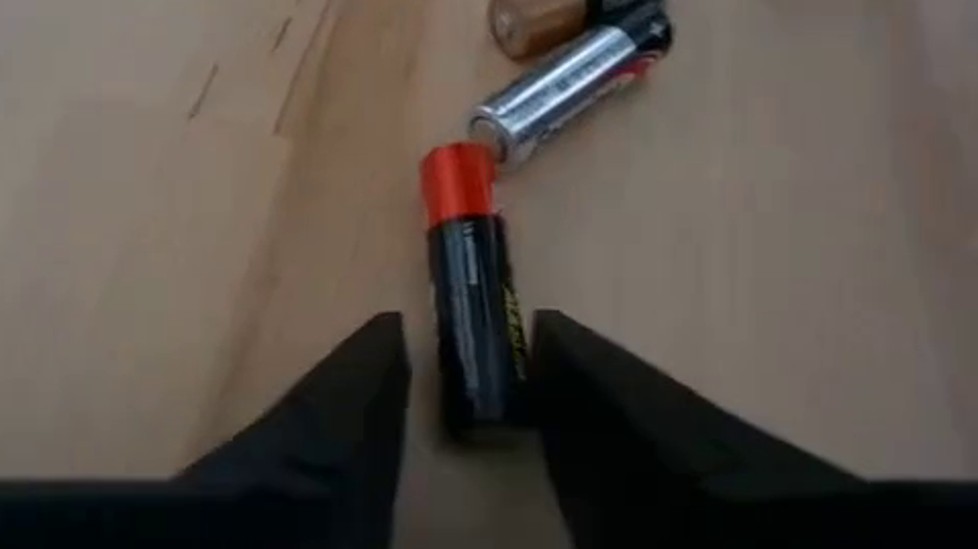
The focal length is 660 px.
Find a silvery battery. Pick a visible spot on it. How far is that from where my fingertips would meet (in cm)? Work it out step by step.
Where the fingertips would meet: at (461, 342), depth: about 11.0 cm
Silvery battery: at (607, 60), depth: about 12.7 cm
Ahead = object depth - fingertip depth = 12.7 - 11.0 = 1.7 cm
Right of the fingertips: about 3.0 cm
Down from the fingertips: about -5.1 cm
Distance = sqrt(ahead^2 + right^2 + down^2) = sqrt(1.7^2 + 3.0^2 + (-5.1)^2) = 6.2 cm
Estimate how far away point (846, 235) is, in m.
0.128
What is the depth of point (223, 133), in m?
0.126
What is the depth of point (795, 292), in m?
0.120
